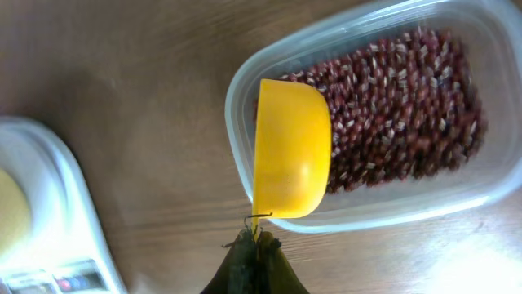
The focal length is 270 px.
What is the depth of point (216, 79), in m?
0.243
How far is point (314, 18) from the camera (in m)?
0.216
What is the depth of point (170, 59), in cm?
25.1
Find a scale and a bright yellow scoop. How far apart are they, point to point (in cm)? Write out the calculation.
Scale: at (59, 262), depth: about 28.5 cm
Bright yellow scoop: at (294, 130), depth: about 11.7 cm
Gap in the image plane: about 26.8 cm
Depth gap = 28.5 - 11.7 = 16.8 cm
Total distance = sqrt(gap in the image plane^2 + depth gap^2) = sqrt(26.8^2 + 16.8^2) = 31.6 cm
